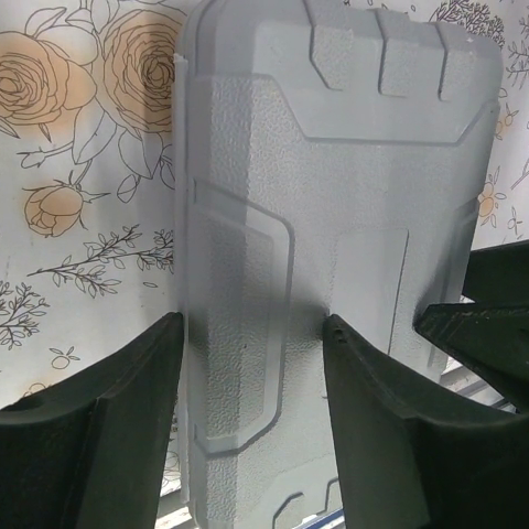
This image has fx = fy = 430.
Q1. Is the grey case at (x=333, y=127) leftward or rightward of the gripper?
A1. right

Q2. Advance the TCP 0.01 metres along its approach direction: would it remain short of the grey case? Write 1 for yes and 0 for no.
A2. 1

